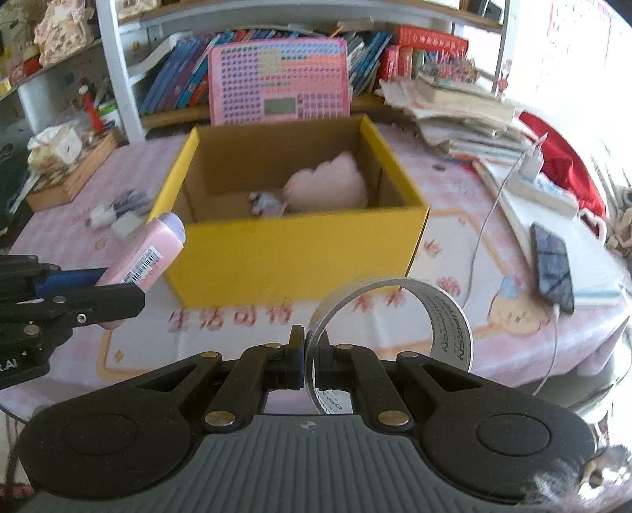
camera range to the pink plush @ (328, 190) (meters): 0.347
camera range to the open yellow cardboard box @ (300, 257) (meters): 0.260
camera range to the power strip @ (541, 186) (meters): 0.423
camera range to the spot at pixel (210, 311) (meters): 0.307
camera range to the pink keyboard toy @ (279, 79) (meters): 0.574
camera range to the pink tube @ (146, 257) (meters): 0.141
